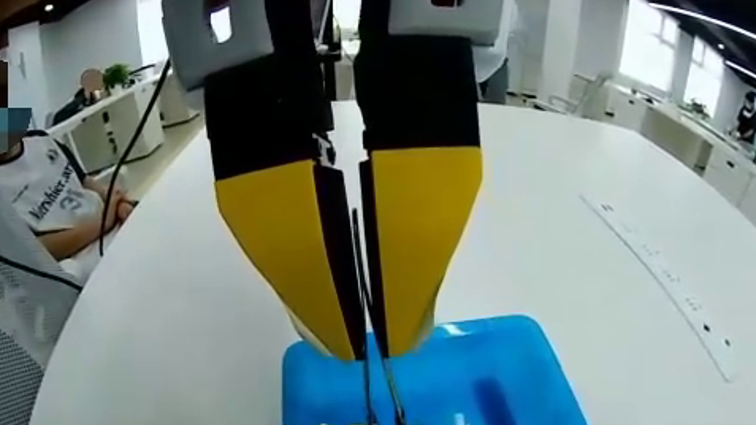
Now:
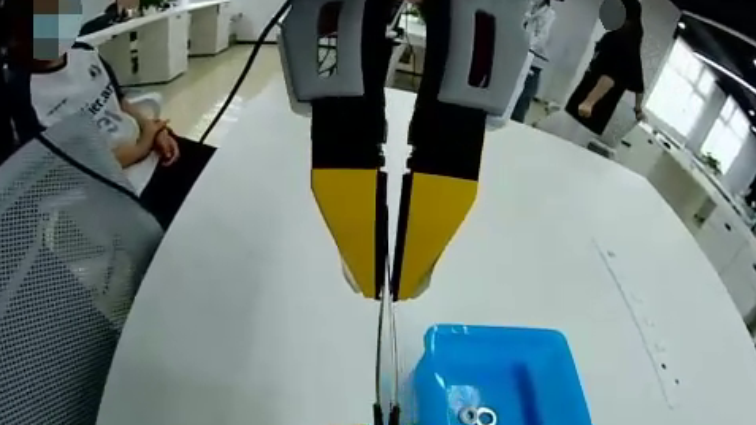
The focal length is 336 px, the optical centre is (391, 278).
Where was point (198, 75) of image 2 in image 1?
[176, 143]
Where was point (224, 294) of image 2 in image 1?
[118, 343]
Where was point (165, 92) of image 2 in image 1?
[144, 165]
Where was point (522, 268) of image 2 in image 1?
[485, 247]
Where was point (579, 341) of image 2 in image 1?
[582, 324]
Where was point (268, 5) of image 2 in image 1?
hidden
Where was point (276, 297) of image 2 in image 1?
[164, 339]
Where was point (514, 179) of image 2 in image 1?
hidden
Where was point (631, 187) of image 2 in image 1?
[618, 140]
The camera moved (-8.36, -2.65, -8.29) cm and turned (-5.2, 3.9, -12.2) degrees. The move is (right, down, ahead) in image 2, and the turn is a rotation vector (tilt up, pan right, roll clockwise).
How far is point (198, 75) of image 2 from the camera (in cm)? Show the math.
In image 1: (176, 143)
Lens distortion: too large to triangulate
Depth ≈ 252.8 cm
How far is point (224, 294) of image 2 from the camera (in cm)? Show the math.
In image 1: (118, 343)
Lens distortion: too large to triangulate
Depth ≈ 26.1 cm
